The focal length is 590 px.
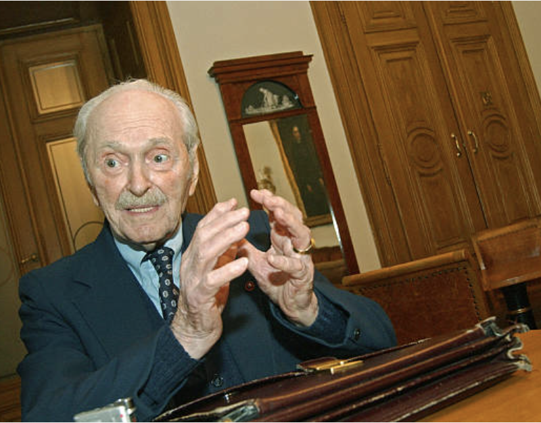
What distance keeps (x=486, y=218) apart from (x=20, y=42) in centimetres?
470

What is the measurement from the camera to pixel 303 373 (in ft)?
2.87

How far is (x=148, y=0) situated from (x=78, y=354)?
11.7 ft

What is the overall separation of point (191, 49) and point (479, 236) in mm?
2479

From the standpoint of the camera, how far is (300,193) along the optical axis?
444 cm

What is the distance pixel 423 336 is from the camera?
104 inches

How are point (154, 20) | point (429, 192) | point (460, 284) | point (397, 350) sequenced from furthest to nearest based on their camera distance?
point (429, 192), point (154, 20), point (460, 284), point (397, 350)

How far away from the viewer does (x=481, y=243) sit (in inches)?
134

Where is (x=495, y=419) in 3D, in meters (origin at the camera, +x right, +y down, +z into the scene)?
(0.26, 0.24, 0.69)

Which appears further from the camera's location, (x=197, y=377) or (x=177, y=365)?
(x=197, y=377)

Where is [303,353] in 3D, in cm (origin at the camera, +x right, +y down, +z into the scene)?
(8, 35, 146)

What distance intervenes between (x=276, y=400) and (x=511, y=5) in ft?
20.2

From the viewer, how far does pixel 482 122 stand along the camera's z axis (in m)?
5.51

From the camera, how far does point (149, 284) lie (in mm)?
1481

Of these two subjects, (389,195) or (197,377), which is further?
(389,195)

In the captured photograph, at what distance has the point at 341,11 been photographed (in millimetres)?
5039

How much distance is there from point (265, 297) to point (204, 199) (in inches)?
105

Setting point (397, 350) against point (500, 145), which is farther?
point (500, 145)

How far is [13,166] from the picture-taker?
17.7 ft

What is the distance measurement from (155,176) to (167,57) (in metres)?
3.03

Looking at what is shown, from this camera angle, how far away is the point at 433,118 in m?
5.28

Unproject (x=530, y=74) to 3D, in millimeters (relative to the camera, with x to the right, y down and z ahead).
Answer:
(2588, -1359, 5855)

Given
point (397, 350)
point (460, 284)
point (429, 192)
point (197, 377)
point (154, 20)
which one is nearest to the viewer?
point (397, 350)
